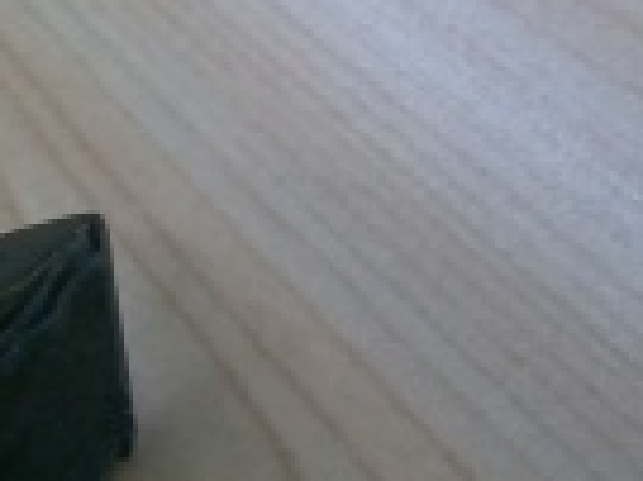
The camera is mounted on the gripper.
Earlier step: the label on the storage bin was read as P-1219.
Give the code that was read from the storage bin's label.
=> P-1219
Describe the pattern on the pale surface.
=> It has darker wood-grain lines running diagonally from the upper left to the lower right.
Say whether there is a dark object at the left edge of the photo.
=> Yes, a dark object is partly visible at the left edge.
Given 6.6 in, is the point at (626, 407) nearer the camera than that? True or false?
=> True.
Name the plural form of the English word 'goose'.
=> Geese
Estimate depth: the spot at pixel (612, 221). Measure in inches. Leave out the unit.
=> 4.2
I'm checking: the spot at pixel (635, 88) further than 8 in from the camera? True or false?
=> False.
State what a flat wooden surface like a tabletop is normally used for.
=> Setting things on
